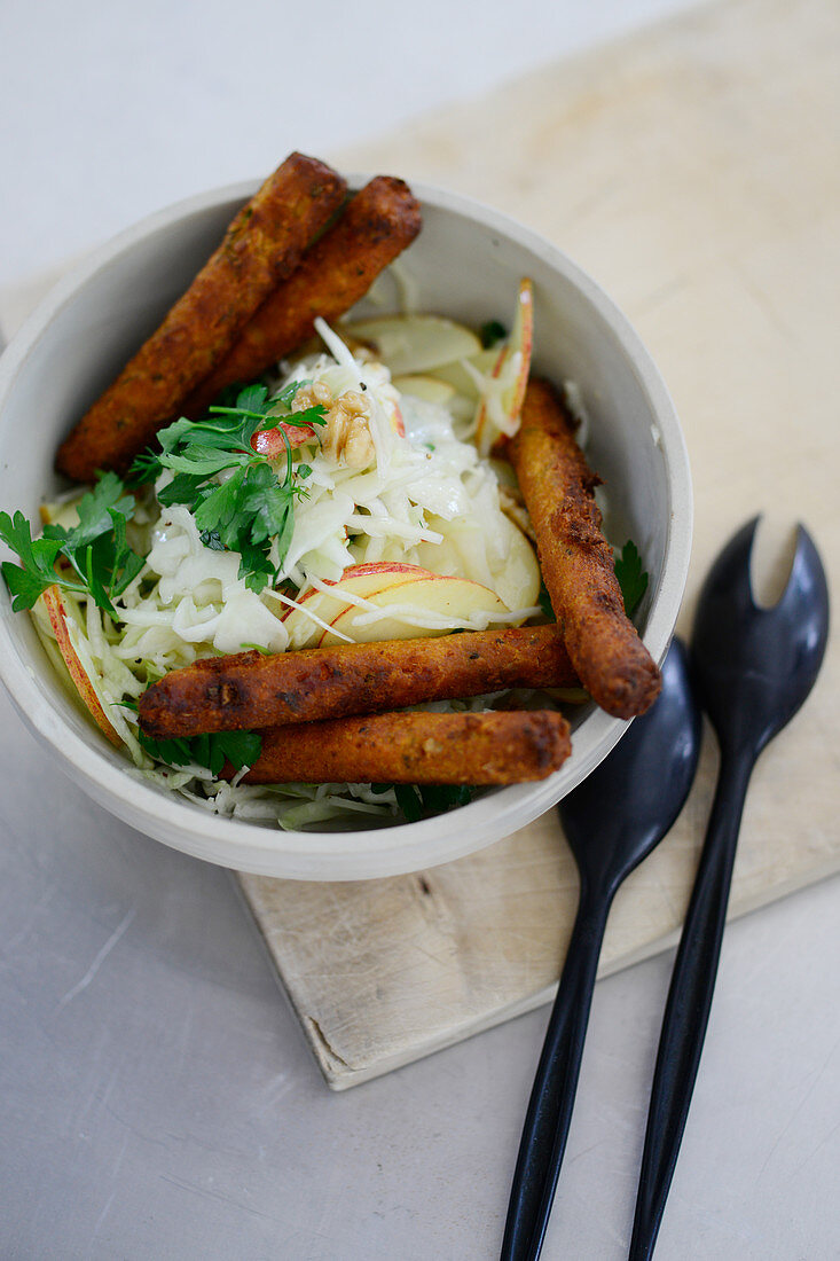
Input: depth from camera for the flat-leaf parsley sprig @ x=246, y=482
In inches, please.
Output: 16.3
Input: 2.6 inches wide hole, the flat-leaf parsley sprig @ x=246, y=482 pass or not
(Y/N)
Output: Y.
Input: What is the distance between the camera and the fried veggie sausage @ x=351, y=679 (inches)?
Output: 15.8
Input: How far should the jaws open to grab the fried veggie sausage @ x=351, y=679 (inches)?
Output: 0.8
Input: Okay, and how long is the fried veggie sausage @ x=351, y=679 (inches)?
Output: 4.8
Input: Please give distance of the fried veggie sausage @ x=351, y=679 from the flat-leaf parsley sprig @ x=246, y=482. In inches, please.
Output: 2.6
